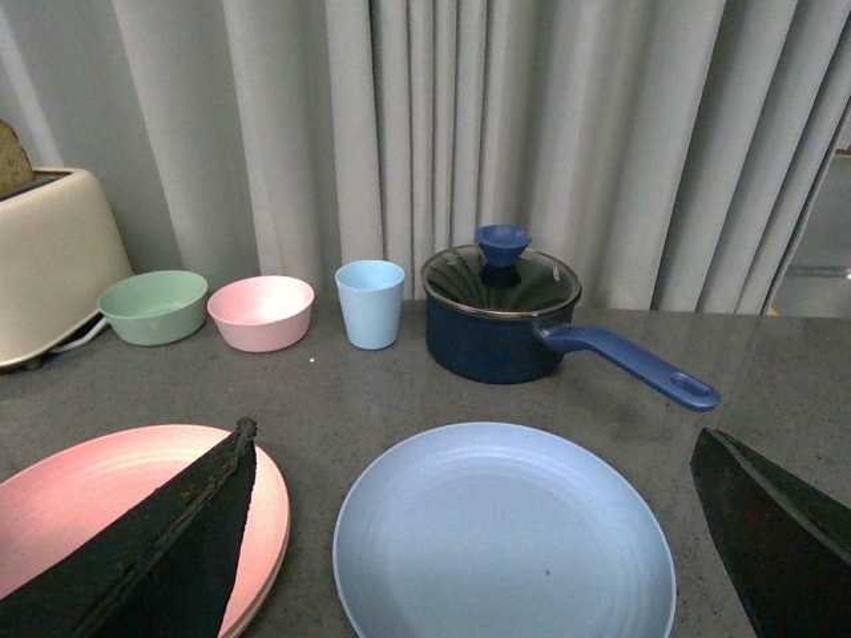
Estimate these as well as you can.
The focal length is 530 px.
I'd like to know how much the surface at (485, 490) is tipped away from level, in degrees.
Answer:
~2°
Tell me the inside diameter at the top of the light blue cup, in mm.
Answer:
~77 millimetres
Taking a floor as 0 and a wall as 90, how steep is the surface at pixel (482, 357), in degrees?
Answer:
~81°
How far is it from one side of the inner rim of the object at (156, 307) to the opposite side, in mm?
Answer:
~110 millimetres
